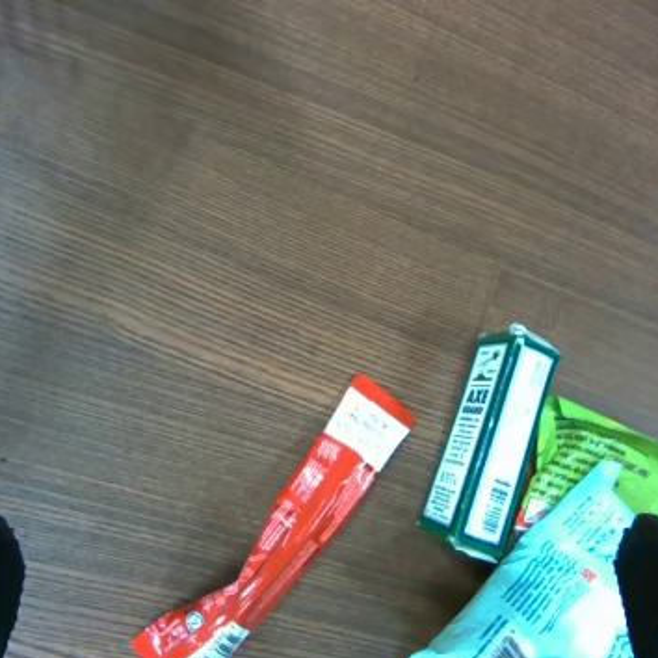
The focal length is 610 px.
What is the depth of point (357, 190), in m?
0.288
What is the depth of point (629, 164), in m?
0.333
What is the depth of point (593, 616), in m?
0.240
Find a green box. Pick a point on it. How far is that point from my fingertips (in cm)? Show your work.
Where the fingertips would meet: at (316, 549), depth ≈ 9.5 cm
Green box: at (489, 456), depth ≈ 25.2 cm
Forward = object depth - fingertip depth = 25.2 - 9.5 = 15.7 cm
Right of the fingertips ≈ 7.1 cm
Down from the fingertips ≈ 1.6 cm
Distance = sqrt(forward^2 + right^2 + down^2) = sqrt(15.7^2 + 7.1^2 + 1.6^2) = 17.3 cm
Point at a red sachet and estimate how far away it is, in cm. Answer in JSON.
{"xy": [196, 634], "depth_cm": 23.6}
